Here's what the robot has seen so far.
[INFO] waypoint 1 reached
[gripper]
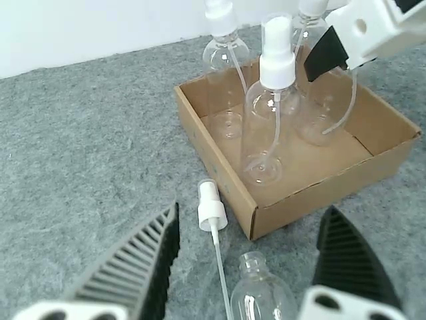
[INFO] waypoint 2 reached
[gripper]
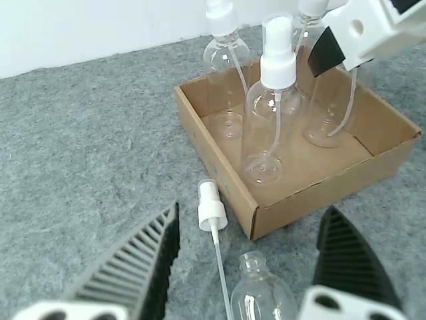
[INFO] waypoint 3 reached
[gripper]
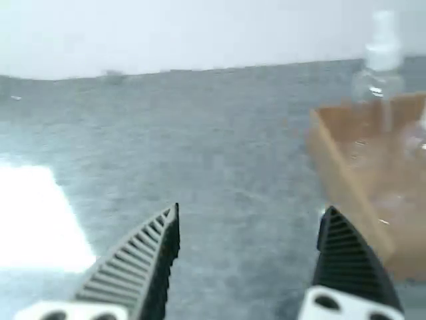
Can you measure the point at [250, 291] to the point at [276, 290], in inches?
around 0.8 inches
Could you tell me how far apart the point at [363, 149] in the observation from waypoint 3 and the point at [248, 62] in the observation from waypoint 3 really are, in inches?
around 11.2 inches
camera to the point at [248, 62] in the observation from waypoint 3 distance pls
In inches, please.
around 20.7 inches
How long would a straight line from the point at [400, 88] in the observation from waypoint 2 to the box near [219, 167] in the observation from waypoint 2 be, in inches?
around 11.6 inches
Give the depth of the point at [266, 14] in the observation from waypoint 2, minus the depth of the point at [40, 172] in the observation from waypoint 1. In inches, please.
6.7 inches
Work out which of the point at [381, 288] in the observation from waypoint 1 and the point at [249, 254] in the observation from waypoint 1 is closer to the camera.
the point at [381, 288] in the observation from waypoint 1
